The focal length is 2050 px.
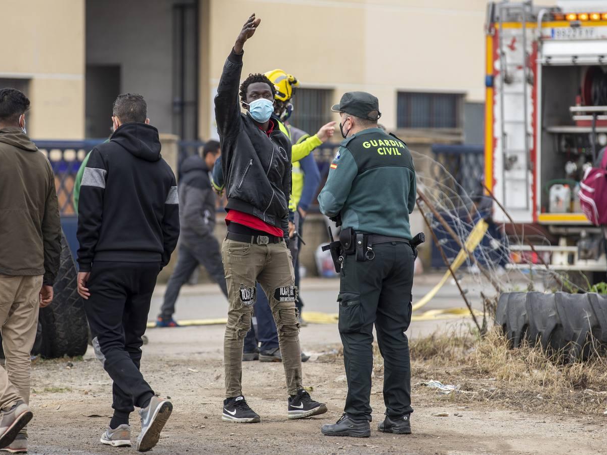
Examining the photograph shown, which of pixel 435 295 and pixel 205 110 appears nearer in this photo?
pixel 435 295

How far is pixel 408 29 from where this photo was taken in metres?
42.0

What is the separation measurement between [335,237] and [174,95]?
10723mm

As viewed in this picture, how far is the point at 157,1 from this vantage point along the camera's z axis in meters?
40.3

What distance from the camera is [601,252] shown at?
21.8m

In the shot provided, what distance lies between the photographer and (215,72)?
38.1 m

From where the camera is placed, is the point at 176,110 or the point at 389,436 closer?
the point at 389,436

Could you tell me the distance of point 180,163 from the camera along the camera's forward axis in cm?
2987

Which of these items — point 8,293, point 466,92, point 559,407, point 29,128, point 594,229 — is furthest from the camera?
point 466,92

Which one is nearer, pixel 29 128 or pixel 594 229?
pixel 594 229

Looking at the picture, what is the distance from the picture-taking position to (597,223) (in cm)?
1965

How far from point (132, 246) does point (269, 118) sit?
198 cm

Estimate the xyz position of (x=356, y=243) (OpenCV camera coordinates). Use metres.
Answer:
(0.29, 0.09, 11.27)

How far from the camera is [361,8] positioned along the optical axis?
40.8 metres

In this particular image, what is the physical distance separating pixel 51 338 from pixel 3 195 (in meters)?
5.21

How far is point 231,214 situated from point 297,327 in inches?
32.3

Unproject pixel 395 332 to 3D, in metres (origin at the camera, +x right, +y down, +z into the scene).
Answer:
(0.51, 0.59, 11.51)

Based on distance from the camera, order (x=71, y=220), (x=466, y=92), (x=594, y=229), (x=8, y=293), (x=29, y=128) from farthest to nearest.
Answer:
(x=466, y=92) → (x=29, y=128) → (x=71, y=220) → (x=594, y=229) → (x=8, y=293)

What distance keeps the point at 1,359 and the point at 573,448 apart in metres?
5.75

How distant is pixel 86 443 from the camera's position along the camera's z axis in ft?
36.1

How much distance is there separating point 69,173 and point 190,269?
6494 millimetres

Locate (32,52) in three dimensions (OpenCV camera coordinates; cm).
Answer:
(-464, -300, 3508)

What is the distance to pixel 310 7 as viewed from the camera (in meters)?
39.8
